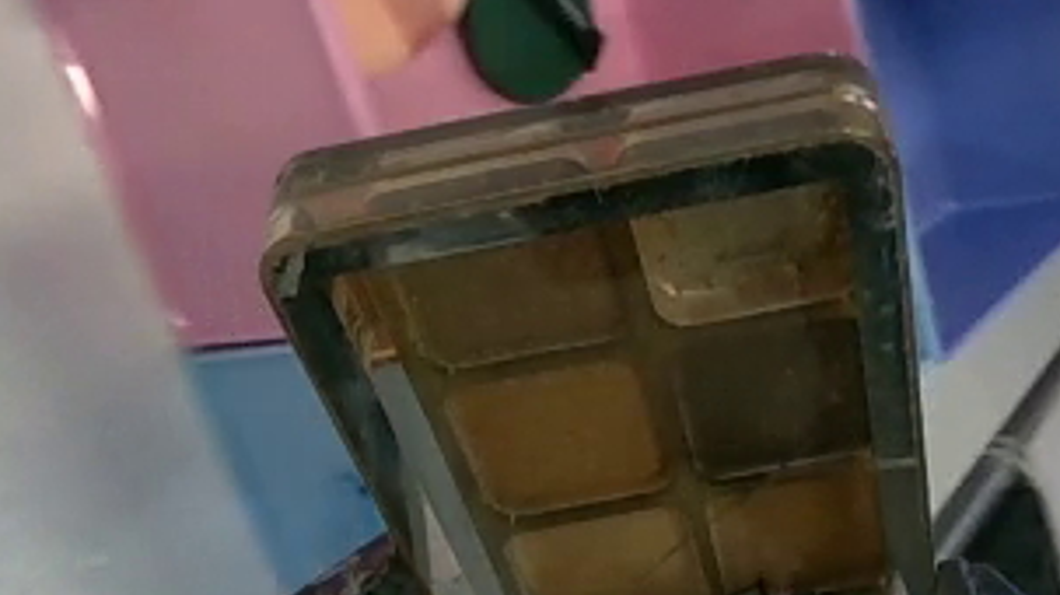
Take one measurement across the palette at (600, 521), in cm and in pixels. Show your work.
Real size ≈ 5.1 cm
Edge pixels: (409, 557), (922, 462)
Size in pixels = sqrt((922 - 409)^2 + (557 - 462)^2) = 522 px
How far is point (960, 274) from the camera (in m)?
0.45
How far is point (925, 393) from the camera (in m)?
0.52
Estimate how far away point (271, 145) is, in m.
0.23
